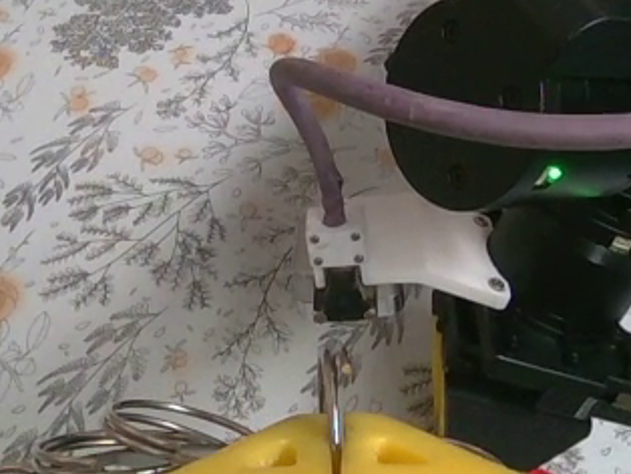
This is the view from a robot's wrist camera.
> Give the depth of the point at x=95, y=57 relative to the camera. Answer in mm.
495
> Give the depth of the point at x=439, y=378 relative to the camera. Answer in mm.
332
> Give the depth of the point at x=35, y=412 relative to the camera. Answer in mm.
355
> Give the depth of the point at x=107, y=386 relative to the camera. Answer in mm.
365
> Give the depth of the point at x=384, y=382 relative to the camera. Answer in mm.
381
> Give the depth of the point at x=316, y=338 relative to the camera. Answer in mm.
391
